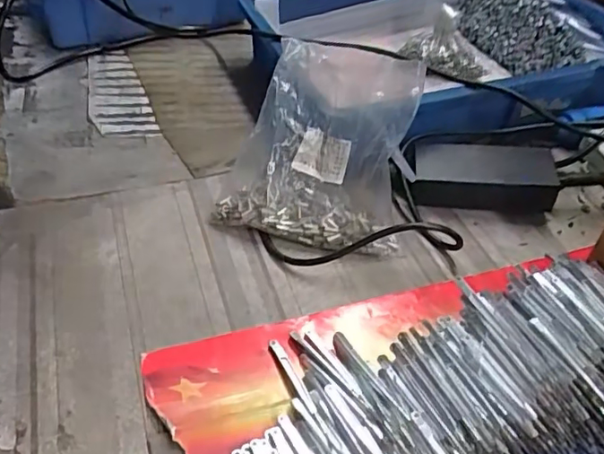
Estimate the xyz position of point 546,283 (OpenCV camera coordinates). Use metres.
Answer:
(0.186, 0.043, 0.432)

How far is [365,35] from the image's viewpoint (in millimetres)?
750

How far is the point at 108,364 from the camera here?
0.398 metres

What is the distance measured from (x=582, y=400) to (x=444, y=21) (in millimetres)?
466

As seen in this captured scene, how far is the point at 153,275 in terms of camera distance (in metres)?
0.455

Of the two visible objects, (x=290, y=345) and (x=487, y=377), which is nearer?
(x=487, y=377)

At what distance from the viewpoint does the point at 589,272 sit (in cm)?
45.0

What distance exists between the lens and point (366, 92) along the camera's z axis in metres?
0.491

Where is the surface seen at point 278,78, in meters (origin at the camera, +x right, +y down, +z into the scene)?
(-0.021, -0.132, 0.503)

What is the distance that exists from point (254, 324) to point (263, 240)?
83 millimetres

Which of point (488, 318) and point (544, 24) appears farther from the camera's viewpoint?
point (544, 24)

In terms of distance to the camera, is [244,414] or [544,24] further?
[544,24]

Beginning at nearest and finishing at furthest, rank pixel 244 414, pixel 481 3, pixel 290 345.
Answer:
pixel 244 414 < pixel 290 345 < pixel 481 3

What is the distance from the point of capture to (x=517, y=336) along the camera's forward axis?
394 mm

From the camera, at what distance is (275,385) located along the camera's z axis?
0.395 meters

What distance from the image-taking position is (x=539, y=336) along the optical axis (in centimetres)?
39.3

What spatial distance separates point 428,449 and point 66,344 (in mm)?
258

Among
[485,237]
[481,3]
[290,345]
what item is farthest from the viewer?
[481,3]

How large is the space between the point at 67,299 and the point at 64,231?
0.075 meters

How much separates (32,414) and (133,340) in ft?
0.258

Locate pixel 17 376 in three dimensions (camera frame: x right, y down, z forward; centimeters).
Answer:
(-19.4, 10.2, 38.6)

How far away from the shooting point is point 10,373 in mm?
387

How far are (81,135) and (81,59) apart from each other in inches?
5.94
